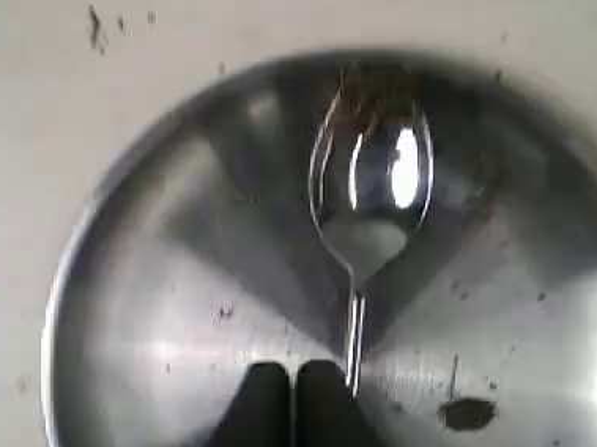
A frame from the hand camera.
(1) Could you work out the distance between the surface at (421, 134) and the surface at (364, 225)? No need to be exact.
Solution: Roughly 0.04m
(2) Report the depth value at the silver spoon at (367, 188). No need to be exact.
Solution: Roughly 0.26m
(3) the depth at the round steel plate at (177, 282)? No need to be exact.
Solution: Roughly 0.26m
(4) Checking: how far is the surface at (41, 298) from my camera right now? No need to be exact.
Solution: Roughly 0.27m
